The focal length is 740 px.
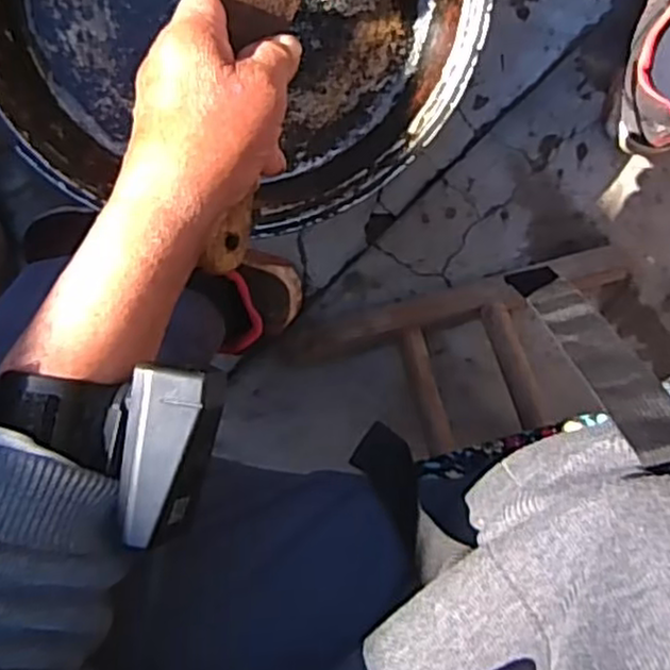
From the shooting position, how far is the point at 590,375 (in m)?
0.406

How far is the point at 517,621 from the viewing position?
296 mm

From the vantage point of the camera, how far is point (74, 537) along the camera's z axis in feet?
0.977

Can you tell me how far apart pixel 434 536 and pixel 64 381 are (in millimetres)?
193

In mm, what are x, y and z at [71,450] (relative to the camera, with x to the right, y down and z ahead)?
(-102, 40, 301)

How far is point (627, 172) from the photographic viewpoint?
0.731 metres

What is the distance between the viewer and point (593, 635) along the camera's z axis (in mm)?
244

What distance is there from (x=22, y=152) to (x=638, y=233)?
1.929 ft

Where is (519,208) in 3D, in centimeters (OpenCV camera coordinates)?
(18.7, -13.5, 74.5)

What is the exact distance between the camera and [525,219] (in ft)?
2.455

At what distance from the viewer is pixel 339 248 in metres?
0.769

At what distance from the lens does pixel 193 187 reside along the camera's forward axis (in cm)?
30.2

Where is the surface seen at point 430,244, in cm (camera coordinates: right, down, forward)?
(9.6, -10.0, 75.5)

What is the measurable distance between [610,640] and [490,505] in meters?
0.151

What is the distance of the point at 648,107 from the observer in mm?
631

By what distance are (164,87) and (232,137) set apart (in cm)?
4.1
